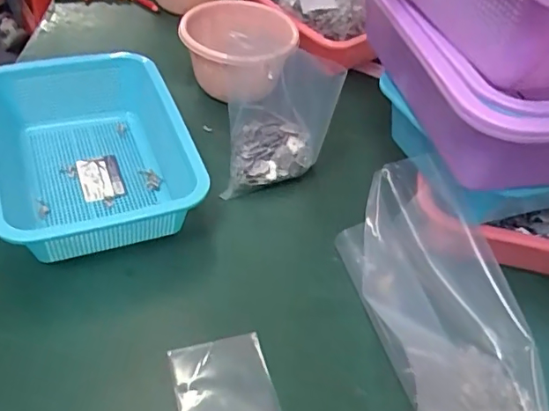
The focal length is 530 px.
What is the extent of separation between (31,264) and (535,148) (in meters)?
0.438

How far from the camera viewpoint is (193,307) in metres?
0.489

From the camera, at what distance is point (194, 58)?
2.123 ft

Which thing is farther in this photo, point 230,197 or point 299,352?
point 230,197

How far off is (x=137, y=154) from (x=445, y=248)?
0.346m

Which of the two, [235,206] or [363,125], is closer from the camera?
[235,206]

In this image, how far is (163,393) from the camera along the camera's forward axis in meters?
0.424

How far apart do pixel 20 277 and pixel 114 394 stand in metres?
0.146

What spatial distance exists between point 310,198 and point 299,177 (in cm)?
3.3

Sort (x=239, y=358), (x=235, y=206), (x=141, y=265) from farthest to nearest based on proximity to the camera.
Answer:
(x=235, y=206)
(x=141, y=265)
(x=239, y=358)

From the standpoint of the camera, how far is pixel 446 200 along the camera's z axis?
495 millimetres

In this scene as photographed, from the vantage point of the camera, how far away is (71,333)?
44.4 cm

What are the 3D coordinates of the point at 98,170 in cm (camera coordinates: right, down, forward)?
(-19.5, -3.9, 57.8)

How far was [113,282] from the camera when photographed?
0.490m

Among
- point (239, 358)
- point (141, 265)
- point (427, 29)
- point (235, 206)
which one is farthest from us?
point (235, 206)

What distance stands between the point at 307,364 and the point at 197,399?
10.2cm

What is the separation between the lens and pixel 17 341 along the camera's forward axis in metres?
0.430

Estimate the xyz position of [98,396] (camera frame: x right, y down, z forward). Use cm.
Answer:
(-14.1, 15.3, 41.4)

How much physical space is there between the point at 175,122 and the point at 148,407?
0.278 meters

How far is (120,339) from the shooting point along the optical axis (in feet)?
1.479

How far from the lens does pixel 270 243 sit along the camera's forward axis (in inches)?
21.36

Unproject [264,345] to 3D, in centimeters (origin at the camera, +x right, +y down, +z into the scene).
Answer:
(-0.9, 12.7, 47.5)
